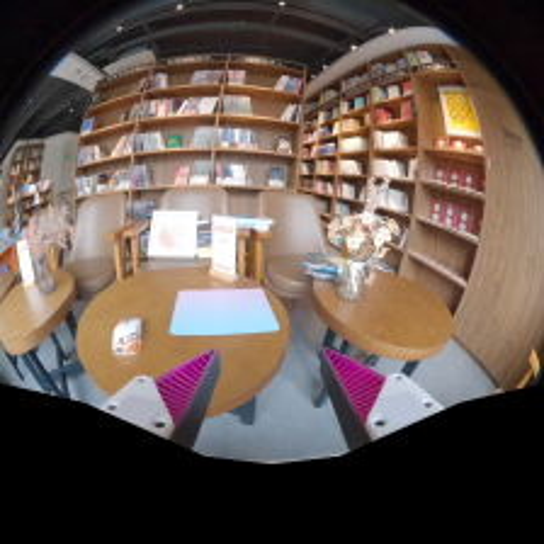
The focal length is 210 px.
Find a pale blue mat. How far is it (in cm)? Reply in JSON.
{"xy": [224, 312], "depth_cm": 54.1}
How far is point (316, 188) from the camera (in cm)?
369.0
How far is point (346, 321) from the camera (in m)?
0.557
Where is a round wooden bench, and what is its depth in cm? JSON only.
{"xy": [110, 365], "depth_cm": 30.0}
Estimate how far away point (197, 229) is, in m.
1.163
